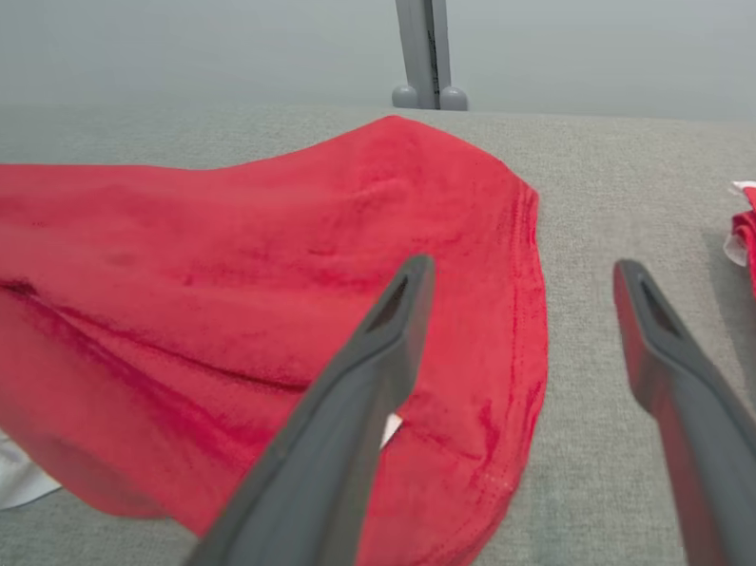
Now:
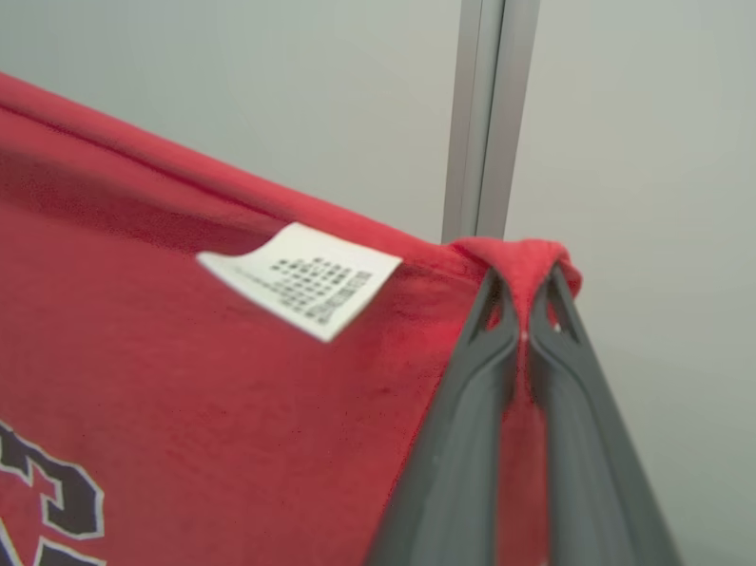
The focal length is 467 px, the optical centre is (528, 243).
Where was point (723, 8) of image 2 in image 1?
out of view
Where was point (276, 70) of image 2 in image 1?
out of view
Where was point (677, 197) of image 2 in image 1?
out of view
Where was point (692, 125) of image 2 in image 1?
out of view
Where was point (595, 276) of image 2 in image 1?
out of view
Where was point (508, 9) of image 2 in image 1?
out of view
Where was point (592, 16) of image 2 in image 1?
out of view
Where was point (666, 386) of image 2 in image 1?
[621, 10]
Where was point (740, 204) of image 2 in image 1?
out of view
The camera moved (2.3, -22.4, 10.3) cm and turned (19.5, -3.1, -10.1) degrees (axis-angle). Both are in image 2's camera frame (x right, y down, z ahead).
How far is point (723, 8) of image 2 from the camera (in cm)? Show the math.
Match in image 1: out of view, so can't triangulate
Depth by eye ≈ 38.4 cm
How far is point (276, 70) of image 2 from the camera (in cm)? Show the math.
Match in image 1: out of view, so can't triangulate
Depth by eye ≈ 47.9 cm
